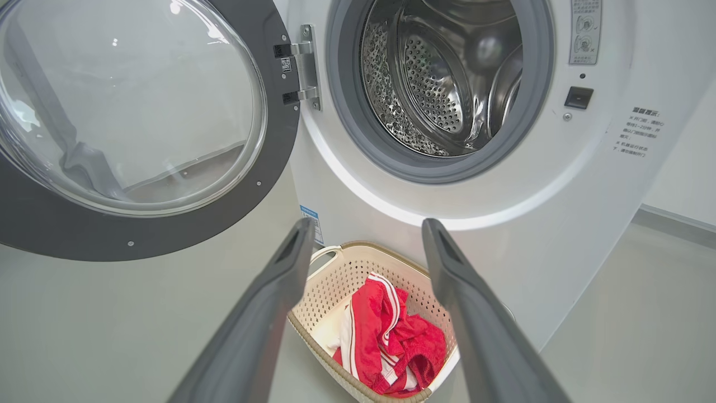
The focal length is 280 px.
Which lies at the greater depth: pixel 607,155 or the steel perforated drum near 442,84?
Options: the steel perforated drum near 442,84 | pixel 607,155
the steel perforated drum near 442,84
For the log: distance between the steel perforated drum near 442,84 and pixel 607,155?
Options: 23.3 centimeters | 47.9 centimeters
47.9 centimeters
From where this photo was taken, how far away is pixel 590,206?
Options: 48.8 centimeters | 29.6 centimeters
29.6 centimeters
